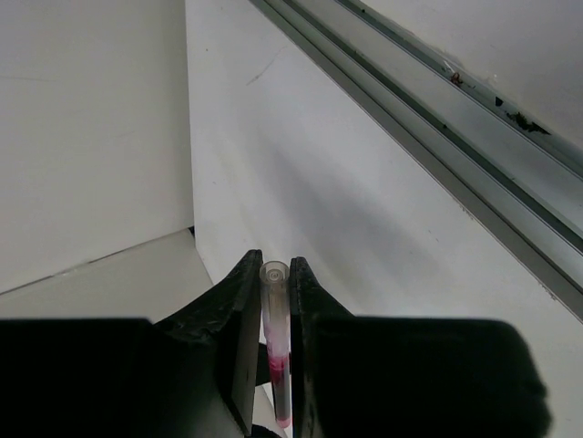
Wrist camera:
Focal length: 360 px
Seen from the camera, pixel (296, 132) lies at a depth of 35.7cm.
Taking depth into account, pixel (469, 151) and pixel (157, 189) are 75.4cm apart.
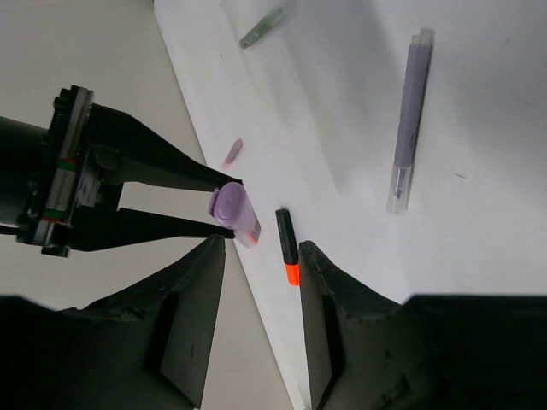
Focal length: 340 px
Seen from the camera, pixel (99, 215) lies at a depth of 16.0cm.
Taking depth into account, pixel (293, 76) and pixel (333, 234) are 16.3cm apart.
